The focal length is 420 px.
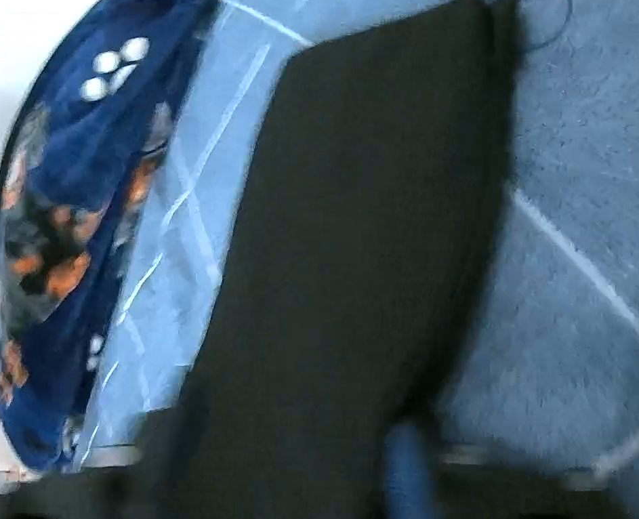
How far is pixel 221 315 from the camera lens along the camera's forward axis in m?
0.17

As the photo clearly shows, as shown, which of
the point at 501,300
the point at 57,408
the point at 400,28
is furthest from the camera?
the point at 57,408

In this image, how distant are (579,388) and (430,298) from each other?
43 mm

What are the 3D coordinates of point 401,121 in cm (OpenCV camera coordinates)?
(2.5, -4.1, 11.8)

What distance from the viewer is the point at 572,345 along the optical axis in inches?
3.10

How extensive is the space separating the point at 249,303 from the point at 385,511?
92 mm

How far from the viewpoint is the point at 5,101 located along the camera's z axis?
13.87 inches

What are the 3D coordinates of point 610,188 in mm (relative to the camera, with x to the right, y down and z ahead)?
(66, -16, 77)

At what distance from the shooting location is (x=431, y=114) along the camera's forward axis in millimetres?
110

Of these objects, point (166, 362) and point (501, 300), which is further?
point (166, 362)

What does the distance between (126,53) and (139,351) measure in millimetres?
252

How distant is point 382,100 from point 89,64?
1.039 feet

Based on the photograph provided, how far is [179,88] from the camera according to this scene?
1.010 feet

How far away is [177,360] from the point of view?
23.1 centimetres

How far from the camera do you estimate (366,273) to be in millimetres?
116

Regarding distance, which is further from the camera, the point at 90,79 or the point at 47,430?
the point at 47,430

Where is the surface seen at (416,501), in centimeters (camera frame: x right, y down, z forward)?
(1.9, 4.4, 6.6)

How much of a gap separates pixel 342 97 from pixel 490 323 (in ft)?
0.30

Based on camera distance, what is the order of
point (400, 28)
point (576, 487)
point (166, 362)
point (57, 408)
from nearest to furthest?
point (576, 487), point (400, 28), point (166, 362), point (57, 408)

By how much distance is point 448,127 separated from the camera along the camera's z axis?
10.5 centimetres

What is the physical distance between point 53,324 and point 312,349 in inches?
13.75

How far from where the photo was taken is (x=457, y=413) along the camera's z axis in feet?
0.32
